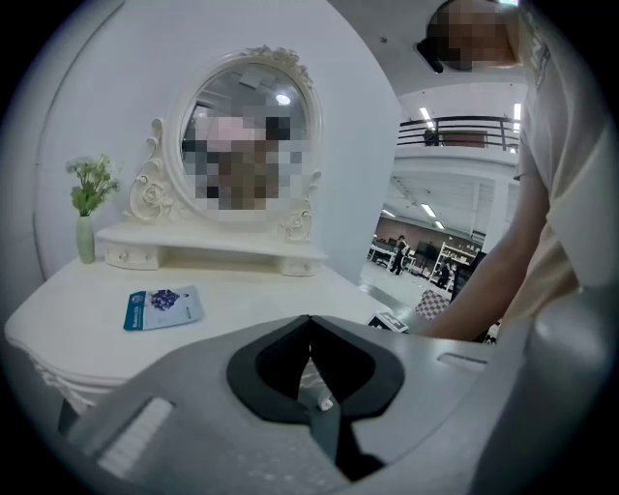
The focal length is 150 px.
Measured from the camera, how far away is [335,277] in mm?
653

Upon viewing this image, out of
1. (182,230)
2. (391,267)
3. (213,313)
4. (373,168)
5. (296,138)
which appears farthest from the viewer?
(391,267)

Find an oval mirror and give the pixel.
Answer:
[250,127]

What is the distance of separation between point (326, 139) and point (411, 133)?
11.799 feet

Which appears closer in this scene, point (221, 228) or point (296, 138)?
point (221, 228)

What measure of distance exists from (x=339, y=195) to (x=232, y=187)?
0.50 m

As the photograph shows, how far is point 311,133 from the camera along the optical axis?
538 mm

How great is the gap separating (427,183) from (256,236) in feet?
12.90

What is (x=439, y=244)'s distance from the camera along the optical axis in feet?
14.18

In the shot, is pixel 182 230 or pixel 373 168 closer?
pixel 182 230

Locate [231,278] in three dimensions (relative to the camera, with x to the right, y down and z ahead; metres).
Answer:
(-0.237, 0.110, 0.408)

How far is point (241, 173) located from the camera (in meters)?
0.48

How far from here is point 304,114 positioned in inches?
20.05

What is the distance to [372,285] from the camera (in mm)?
3001

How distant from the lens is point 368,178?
81.7 centimetres

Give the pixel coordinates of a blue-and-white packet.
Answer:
(162, 306)

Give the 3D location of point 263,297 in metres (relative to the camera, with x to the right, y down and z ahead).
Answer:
(-0.125, 0.149, 0.375)

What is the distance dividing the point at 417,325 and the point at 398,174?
311.4 cm

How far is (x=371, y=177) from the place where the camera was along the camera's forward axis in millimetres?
829
